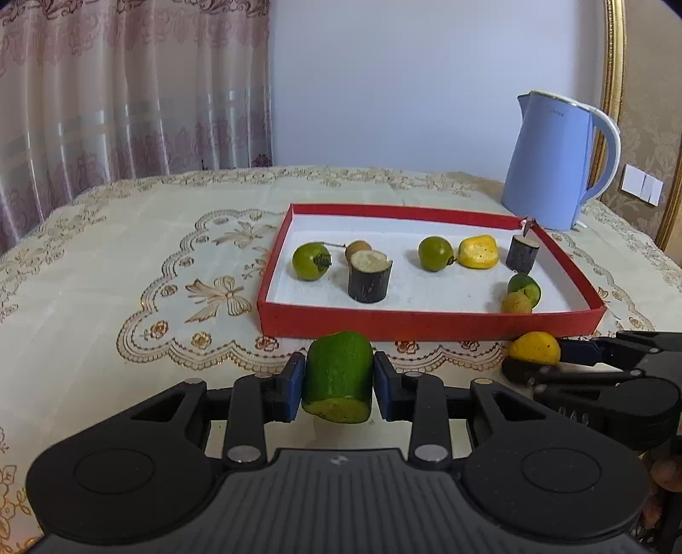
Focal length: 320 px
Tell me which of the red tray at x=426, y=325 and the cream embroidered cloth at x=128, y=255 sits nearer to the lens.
The red tray

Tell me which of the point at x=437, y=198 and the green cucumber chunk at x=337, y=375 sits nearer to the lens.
The green cucumber chunk at x=337, y=375

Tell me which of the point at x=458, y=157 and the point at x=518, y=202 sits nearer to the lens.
The point at x=518, y=202

